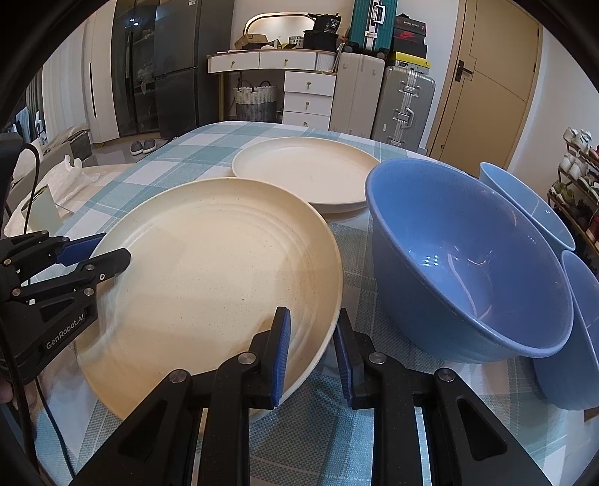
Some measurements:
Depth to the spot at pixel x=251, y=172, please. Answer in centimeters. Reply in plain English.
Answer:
The distance between the lens and the spot at pixel x=251, y=172 is 26.8 cm.
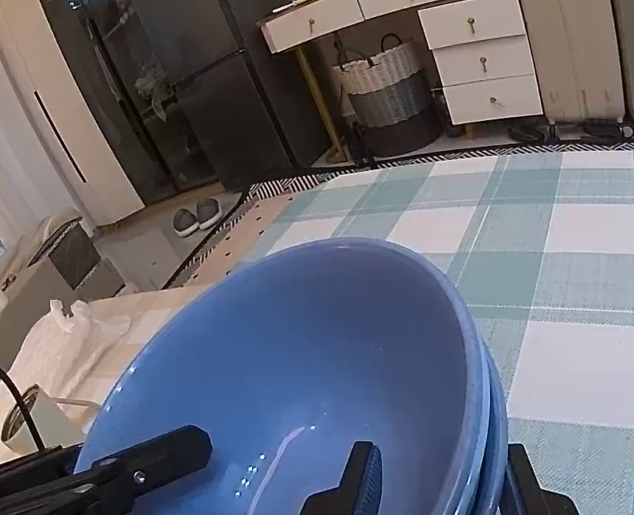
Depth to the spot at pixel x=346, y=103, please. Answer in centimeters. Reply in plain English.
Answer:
The distance between the lens and the spot at pixel x=346, y=103 is 204.2 cm.
